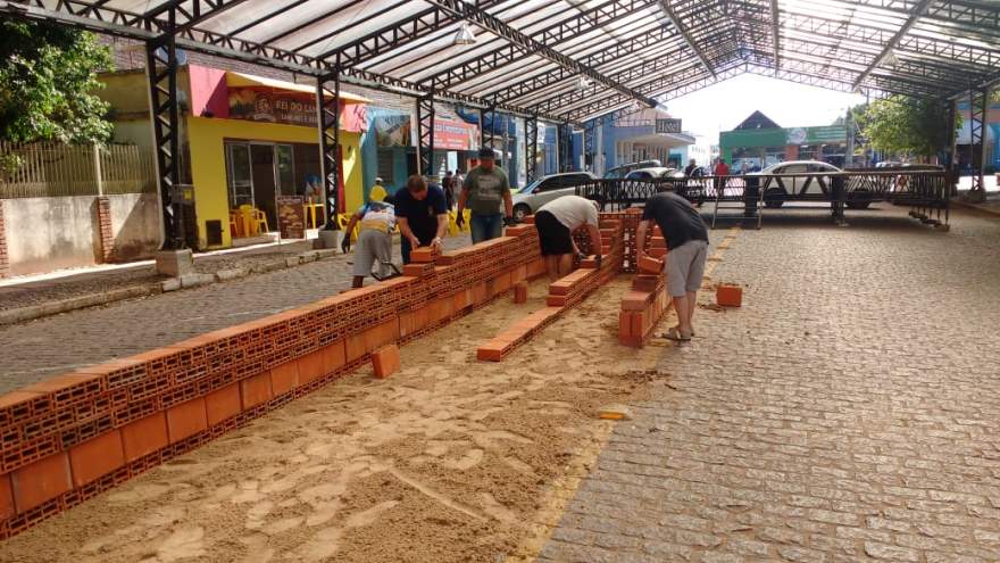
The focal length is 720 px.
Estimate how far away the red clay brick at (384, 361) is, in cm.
595.3
